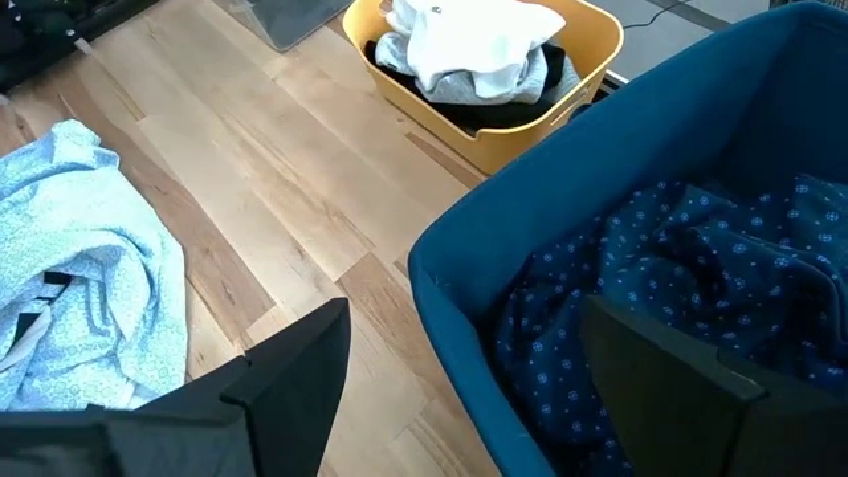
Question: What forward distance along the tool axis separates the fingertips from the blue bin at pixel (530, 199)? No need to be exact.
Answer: 135 mm

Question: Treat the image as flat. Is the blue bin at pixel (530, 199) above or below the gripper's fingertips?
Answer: Above

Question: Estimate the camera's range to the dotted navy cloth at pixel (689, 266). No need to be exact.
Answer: 217 mm

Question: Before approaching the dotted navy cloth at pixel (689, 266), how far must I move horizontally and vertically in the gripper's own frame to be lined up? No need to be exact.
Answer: 119 mm to the right and 33 mm down

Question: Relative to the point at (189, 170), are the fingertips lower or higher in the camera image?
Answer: Lower

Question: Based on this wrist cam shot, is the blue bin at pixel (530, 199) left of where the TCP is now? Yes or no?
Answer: No

